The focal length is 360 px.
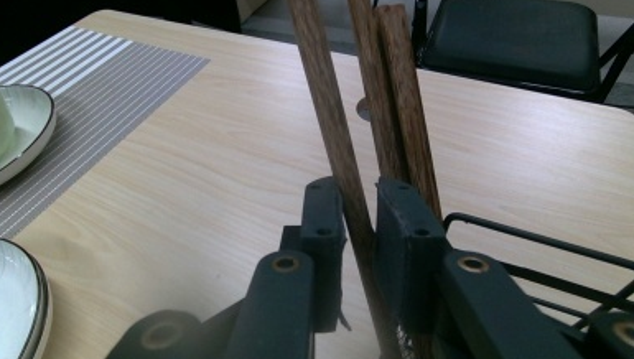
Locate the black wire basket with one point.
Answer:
(554,261)

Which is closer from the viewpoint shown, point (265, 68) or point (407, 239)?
point (407, 239)

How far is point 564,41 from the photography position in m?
0.810

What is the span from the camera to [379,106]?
0.319ft

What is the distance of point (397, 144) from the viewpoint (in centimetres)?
10.1

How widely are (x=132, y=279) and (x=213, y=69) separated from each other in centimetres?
29.1

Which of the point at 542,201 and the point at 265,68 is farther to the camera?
the point at 265,68

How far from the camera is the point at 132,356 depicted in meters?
0.051

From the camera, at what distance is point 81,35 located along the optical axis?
577mm

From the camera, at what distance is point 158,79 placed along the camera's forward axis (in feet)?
1.553

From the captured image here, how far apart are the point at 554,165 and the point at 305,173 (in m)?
0.229

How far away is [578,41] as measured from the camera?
2.644ft

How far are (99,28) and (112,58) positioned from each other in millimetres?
111

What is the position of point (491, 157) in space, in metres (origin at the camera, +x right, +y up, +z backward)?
(0.165, 0.021, -0.334)

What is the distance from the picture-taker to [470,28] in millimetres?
877

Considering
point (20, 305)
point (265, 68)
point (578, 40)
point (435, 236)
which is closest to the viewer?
point (435, 236)

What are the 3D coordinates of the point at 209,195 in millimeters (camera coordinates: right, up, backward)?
(-101, -15, -340)

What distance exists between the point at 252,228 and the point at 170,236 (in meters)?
0.073

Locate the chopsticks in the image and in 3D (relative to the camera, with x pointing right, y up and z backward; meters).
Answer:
(382, 112), at (0.018, 0.018, -0.098)
